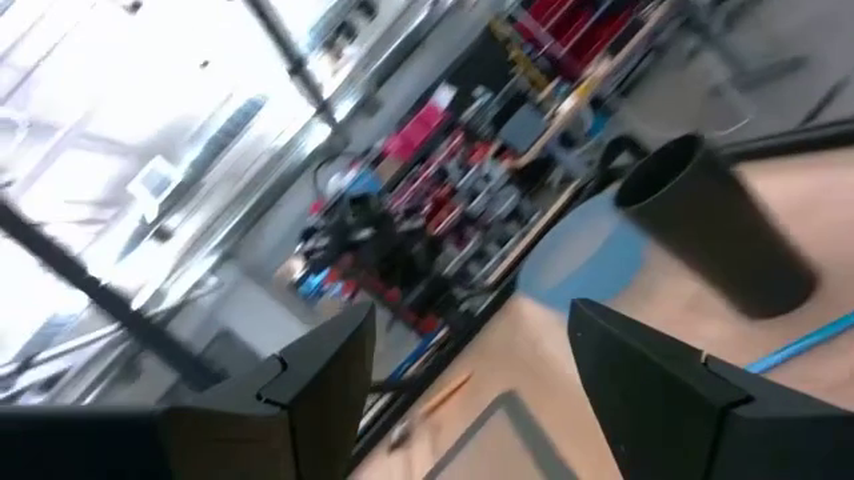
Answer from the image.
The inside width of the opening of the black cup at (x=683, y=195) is 3 inches.
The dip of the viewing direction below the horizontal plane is 7°.
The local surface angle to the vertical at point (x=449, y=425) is 90°.
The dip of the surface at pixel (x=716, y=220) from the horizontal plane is 86°.
